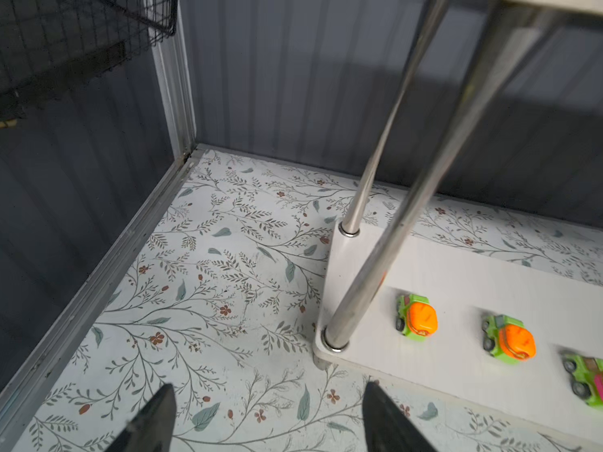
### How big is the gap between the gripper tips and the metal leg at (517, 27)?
about 5.5 inches

